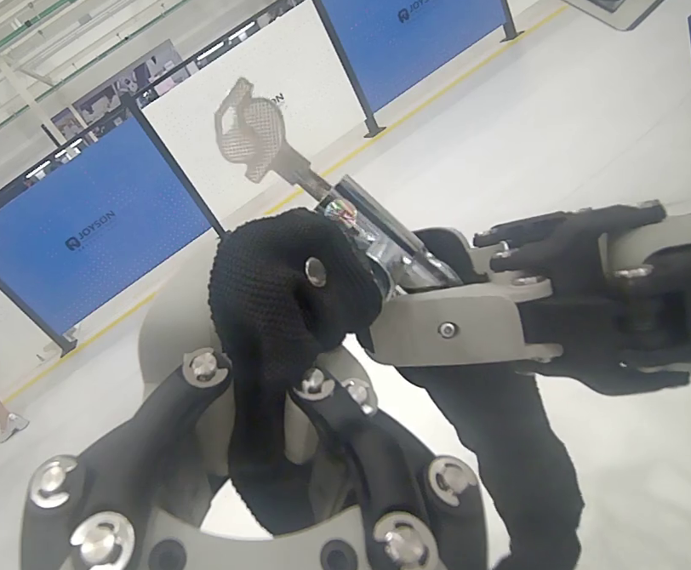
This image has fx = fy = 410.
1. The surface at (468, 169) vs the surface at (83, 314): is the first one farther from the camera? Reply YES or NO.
NO
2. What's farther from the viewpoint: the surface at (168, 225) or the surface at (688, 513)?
the surface at (168, 225)
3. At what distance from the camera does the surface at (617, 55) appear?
around 8 feet
